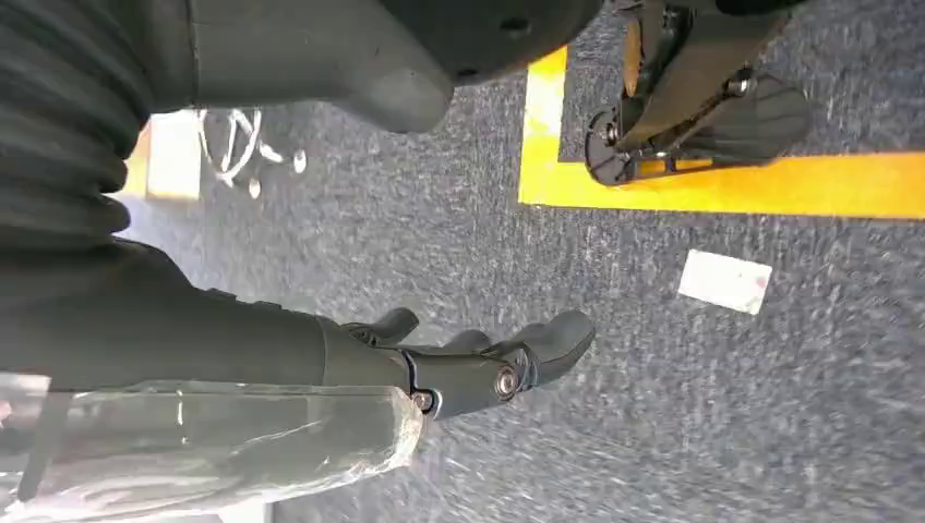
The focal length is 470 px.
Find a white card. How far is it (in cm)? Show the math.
Position in the image: (724, 281)
Edge pixels: (718, 305), (730, 257)
Size in pixels = sqrt((730 - 718)^2 + (305 - 257)^2) = 49 px
Actual size: about 5.5 cm
Distance from the camera = focal length * actual size / size in pixels = 470 * 5.5 / 49 = 52.8 cm
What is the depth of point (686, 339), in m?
0.552
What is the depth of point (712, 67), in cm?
28.3
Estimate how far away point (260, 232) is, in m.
1.127
